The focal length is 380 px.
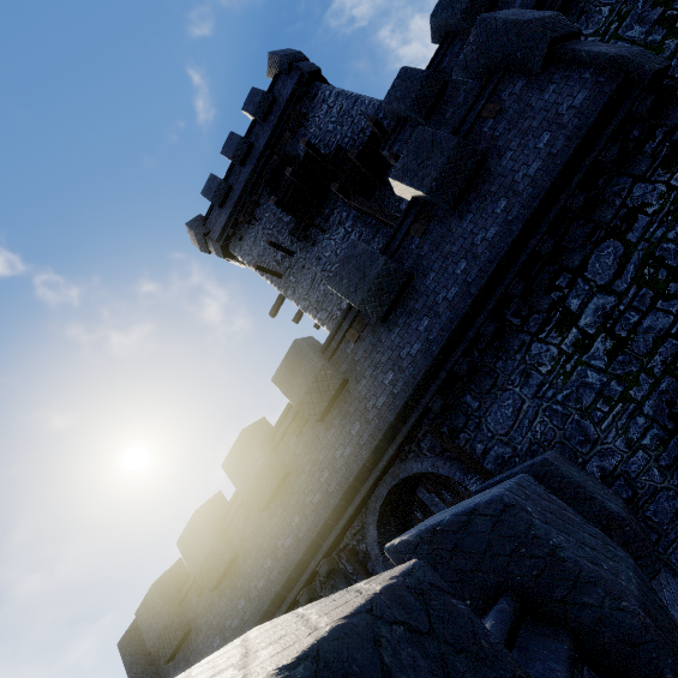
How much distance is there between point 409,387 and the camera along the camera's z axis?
8.66 m

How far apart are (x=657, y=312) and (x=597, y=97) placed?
4.33 m

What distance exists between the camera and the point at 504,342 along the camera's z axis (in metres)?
7.95

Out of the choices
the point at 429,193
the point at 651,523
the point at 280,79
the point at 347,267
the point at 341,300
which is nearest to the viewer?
the point at 651,523

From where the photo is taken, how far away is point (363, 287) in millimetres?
9157

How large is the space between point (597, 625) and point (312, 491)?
25.2 ft

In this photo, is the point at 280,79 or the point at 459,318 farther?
the point at 280,79

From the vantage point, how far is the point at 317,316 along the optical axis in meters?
17.2

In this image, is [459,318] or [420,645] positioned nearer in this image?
[420,645]

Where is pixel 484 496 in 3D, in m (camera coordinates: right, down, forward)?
(1.46, 1.57, 3.79)

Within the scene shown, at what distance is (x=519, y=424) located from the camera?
25.2 ft

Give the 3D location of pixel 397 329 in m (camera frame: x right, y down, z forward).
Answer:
(1.41, -0.23, 9.04)

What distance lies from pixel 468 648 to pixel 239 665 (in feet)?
2.97

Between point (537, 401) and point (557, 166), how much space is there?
186 inches

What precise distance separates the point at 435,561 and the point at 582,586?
1.17 metres

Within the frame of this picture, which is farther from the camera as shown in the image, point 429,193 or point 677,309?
point 429,193

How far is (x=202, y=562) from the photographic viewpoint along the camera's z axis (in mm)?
10977

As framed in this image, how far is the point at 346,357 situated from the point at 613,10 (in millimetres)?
12105

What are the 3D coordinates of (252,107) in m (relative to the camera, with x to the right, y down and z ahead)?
(-4.54, -12.28, 20.50)

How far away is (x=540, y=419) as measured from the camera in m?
7.46

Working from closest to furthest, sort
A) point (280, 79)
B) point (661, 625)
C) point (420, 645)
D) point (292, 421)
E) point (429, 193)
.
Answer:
point (420, 645) → point (661, 625) → point (429, 193) → point (292, 421) → point (280, 79)

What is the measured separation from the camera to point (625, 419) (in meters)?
6.68

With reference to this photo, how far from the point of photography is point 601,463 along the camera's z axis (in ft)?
22.3
